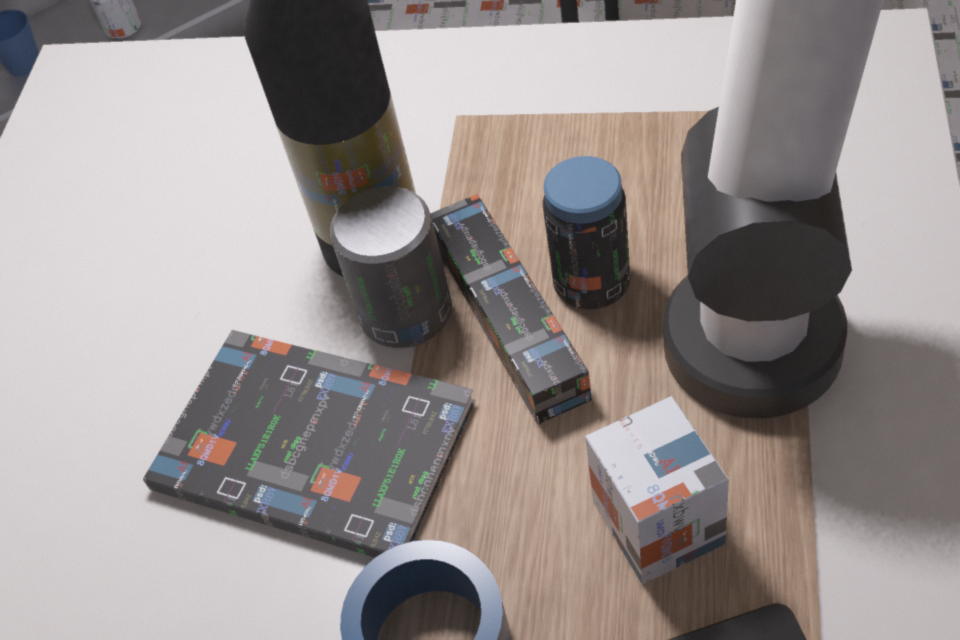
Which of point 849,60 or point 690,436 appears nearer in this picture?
point 849,60

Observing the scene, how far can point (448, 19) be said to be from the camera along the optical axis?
2.57m

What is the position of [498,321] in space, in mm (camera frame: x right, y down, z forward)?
(14, 1, 908)

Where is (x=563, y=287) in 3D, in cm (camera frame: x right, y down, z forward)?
(6.3, -2.5, 93.8)

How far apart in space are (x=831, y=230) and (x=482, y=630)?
0.32m

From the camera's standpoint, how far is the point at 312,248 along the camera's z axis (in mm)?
1033

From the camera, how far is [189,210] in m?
1.08

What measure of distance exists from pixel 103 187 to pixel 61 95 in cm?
14.7

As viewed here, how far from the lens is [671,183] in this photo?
1.02 metres

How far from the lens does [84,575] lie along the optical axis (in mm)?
872

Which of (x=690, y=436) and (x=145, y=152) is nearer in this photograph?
(x=690, y=436)

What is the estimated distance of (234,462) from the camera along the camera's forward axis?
892 millimetres

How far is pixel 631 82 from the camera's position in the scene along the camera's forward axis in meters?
1.10

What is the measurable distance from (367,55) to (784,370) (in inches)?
14.18

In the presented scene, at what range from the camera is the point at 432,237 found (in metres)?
0.89

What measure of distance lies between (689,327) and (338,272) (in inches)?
11.63

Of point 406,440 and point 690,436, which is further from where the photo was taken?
point 406,440

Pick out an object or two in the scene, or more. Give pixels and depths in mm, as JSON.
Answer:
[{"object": "can", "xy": [392, 266], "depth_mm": 873}, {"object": "jar", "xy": [587, 232], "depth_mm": 875}]
